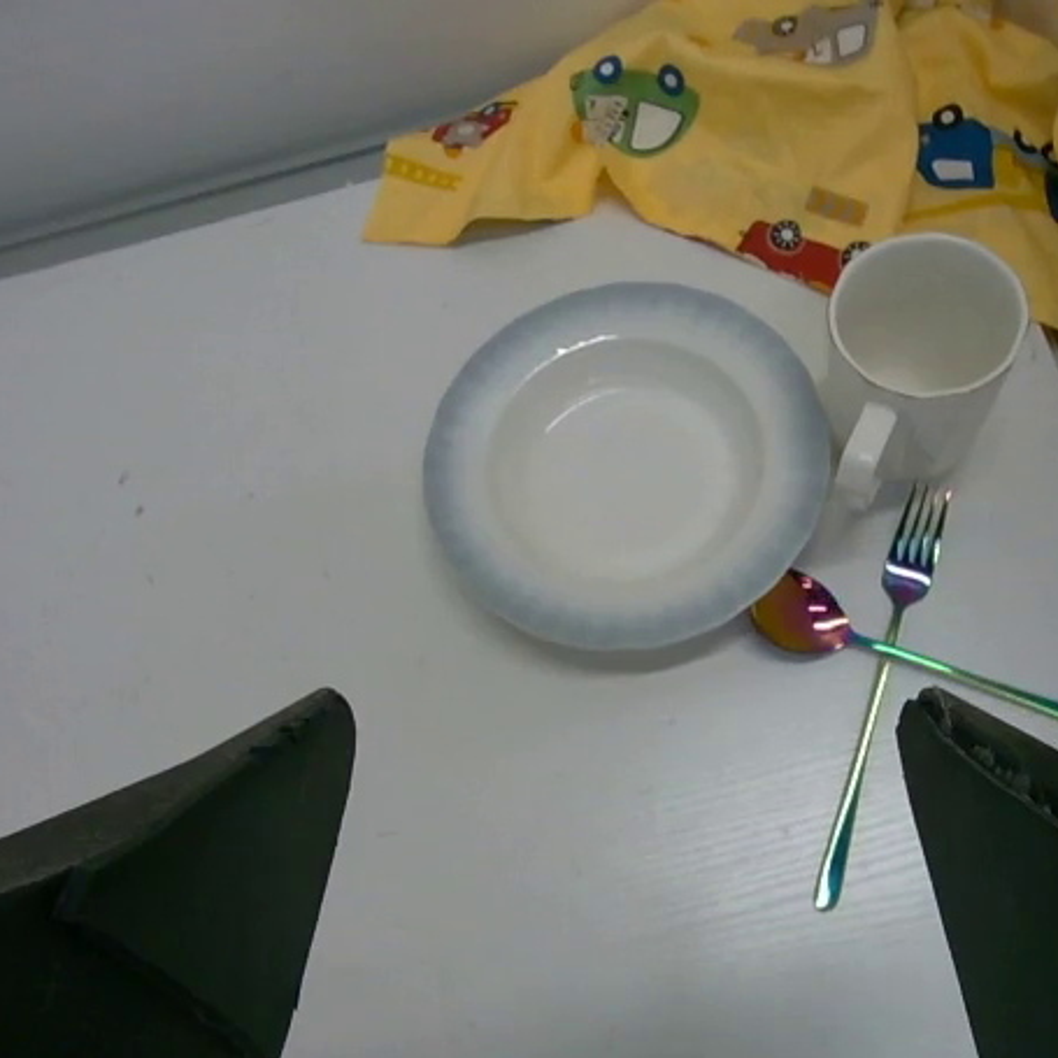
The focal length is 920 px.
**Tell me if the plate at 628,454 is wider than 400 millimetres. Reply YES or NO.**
NO.

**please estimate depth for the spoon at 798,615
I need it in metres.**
I'd say 0.449 metres.

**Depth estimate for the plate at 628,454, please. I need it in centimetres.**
Close to 50.7 centimetres.

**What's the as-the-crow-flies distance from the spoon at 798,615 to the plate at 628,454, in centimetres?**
I get 13.3 centimetres.

